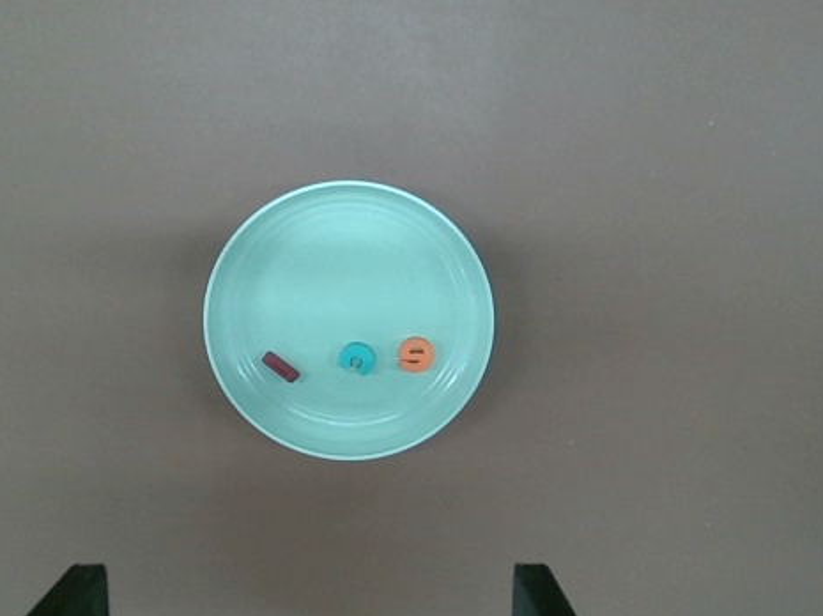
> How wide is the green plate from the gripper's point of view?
19.5 centimetres
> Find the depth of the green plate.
47.6 centimetres
